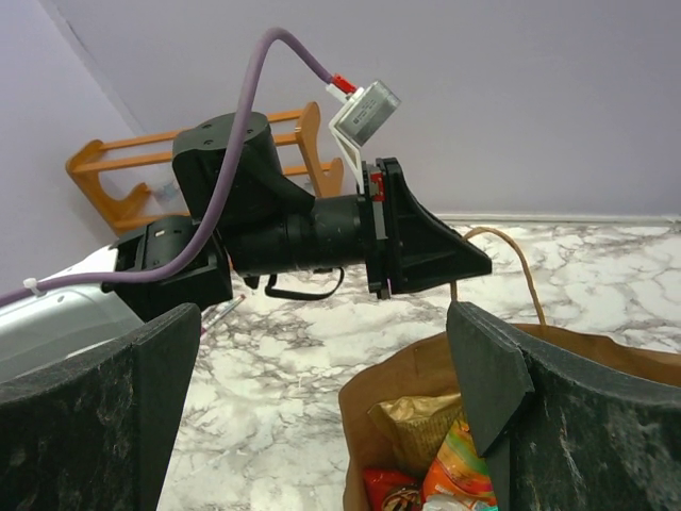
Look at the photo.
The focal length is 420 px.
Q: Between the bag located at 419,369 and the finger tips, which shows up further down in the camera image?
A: the bag located at 419,369
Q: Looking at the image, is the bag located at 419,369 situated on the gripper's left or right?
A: right
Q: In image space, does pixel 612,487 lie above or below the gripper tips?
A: below
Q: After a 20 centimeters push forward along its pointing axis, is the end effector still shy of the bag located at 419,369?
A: no
